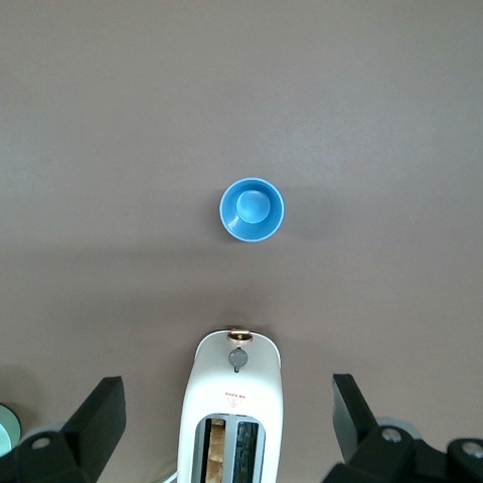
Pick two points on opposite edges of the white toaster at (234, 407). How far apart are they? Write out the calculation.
Physical span ≈ 12.8 cm
Edge pixels: (184, 404), (283, 411)
Span in pixels = sqrt((283 - 184)^2 + (411 - 404)^2) = 99 px
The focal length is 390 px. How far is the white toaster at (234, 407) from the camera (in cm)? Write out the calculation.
Depth = focal length * physical span / span in pixels = 390 * 12.8 / 99 = 50.4 cm
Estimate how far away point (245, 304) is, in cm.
63.4
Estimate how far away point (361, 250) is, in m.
0.616
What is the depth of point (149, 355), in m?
0.651
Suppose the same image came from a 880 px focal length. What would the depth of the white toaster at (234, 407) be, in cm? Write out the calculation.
Depth = focal length * physical span / span in pixels = 880 * 12.8 / 99 = 113.8 cm
